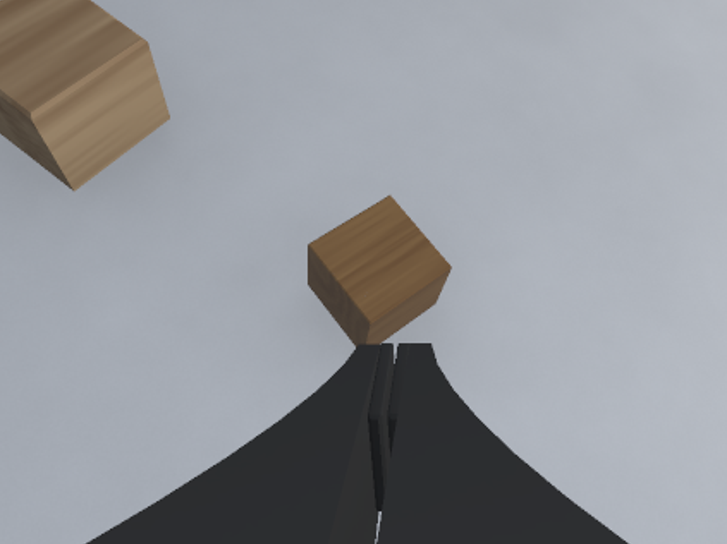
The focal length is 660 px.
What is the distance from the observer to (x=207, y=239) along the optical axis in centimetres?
21.4

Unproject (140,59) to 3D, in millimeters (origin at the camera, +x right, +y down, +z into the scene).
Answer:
(-64, -63, 200)

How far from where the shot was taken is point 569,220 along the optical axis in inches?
8.92

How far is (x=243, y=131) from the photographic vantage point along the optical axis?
23.2 cm

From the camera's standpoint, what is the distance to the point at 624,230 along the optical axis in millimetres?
226

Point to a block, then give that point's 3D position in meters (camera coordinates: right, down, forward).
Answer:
(57, 78), at (-0.081, -0.053, 0.189)

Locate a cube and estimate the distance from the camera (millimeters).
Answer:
[375, 272], 182 millimeters

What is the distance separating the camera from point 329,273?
183mm

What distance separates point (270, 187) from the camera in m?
0.224

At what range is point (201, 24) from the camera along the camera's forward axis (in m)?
0.250

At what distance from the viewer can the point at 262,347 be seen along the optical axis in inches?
7.93
